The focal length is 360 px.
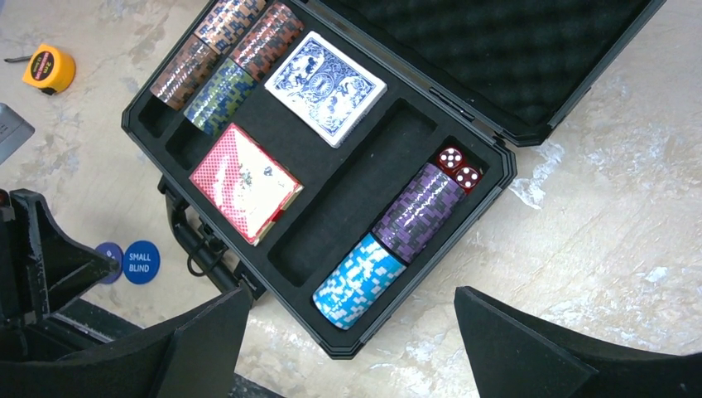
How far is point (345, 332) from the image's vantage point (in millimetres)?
279

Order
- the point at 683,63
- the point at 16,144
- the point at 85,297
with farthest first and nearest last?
the point at 85,297 → the point at 683,63 → the point at 16,144

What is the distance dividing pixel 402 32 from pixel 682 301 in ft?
0.98

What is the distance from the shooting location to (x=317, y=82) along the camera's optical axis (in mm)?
305

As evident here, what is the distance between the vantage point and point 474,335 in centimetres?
11.8

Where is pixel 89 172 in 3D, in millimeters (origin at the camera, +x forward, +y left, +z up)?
(438, 330, 39)

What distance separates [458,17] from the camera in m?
0.27

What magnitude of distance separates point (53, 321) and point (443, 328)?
44.7 cm

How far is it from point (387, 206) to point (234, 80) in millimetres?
177

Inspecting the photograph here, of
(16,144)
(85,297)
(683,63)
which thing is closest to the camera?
(16,144)

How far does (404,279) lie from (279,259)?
0.369ft

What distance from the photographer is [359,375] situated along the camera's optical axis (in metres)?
0.32

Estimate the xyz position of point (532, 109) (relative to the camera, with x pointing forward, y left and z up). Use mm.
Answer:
(260, -127, 68)

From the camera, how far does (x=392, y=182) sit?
0.28 meters

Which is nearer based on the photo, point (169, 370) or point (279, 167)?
point (169, 370)

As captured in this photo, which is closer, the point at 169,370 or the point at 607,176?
the point at 169,370

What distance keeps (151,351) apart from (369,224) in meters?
0.21

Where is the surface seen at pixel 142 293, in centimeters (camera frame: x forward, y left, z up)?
(39.5, 23.9, -9.9)

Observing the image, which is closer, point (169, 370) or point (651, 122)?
point (169, 370)

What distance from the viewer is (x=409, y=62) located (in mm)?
288

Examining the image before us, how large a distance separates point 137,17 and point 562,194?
20.78 inches

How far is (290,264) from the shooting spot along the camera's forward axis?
0.32m

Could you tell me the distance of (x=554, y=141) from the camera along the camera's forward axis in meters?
0.31
